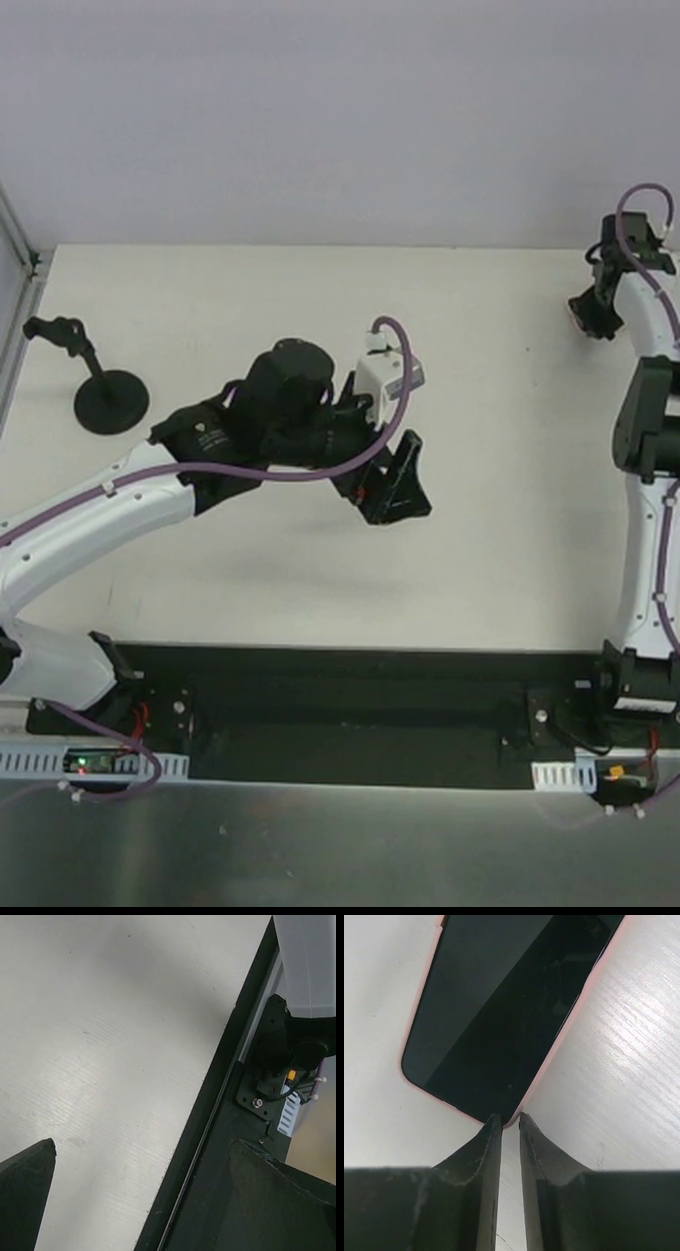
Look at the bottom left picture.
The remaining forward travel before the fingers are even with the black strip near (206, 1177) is 10.9 centimetres.
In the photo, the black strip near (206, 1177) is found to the right of the gripper.
